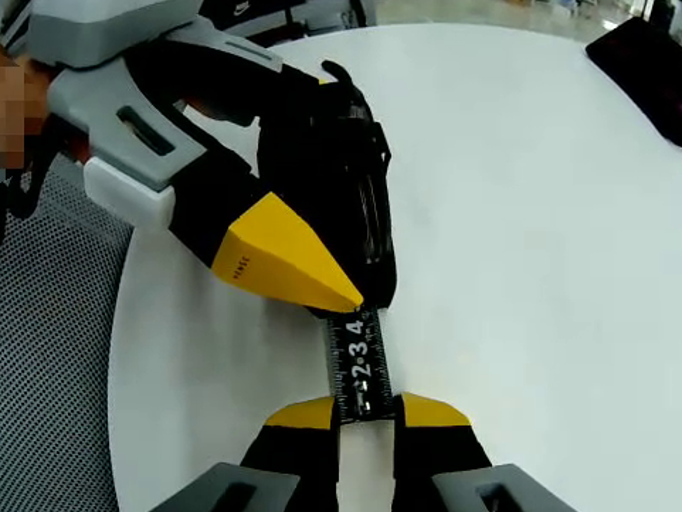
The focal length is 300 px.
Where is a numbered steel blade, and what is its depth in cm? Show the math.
Pixel: (359, 375)
Edge pixels: (330, 371), (385, 361)
Span in pixels = √((385 − 330)² + (371 − 361)²) = 56 px
Actual span ≈ 2.2 cm
Depth = focal length × actual span ÷ span in pixels = 300 × 2.2 ÷ 56 = 11.8 cm
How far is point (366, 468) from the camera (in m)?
0.111
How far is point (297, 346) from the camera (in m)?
0.145
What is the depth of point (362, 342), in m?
0.116
